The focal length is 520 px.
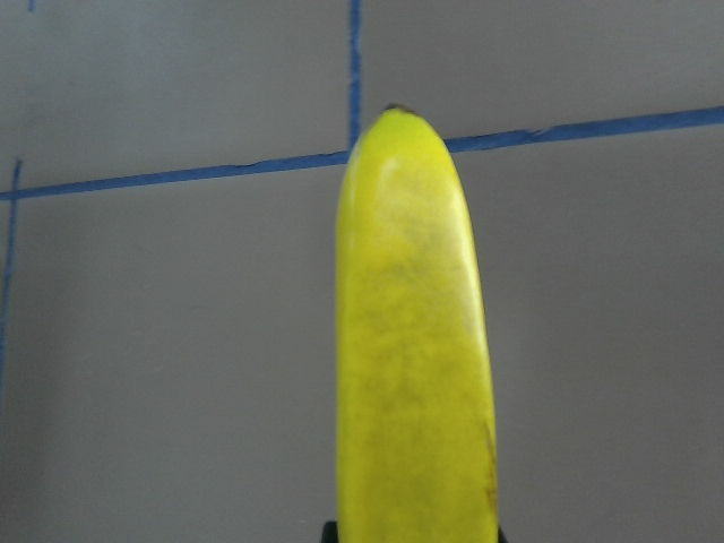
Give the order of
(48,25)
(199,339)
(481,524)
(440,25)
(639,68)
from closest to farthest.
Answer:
(481,524) < (639,68) < (440,25) < (199,339) < (48,25)

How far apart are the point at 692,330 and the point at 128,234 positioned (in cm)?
44.6

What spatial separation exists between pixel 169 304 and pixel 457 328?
1.257ft

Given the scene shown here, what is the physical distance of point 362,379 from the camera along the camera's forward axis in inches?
4.60

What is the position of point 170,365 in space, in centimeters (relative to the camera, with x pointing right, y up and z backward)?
(-16.4, -8.2, -44.3)

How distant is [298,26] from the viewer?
0.423m

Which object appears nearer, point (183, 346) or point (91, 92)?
point (183, 346)

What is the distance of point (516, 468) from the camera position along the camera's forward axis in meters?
0.320

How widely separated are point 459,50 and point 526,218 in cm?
12.9

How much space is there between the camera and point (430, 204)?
0.412 feet

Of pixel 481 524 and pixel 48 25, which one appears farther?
pixel 48 25

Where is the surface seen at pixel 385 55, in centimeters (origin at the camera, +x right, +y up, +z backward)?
(1.6, 15.8, -38.7)

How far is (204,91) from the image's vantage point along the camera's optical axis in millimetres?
458

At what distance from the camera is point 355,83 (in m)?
0.395

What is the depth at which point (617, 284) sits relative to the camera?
307 mm

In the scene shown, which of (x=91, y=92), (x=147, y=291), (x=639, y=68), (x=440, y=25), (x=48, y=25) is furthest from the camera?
(x=48, y=25)

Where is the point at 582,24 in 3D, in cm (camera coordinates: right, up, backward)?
(13.8, 15.6, -33.1)

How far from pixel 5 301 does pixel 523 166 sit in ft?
1.743

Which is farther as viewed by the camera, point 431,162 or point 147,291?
point 147,291

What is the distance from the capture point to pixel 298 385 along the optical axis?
1.279ft

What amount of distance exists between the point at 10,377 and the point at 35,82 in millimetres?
314

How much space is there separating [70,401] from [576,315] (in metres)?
0.449

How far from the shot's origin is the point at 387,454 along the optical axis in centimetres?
11.1
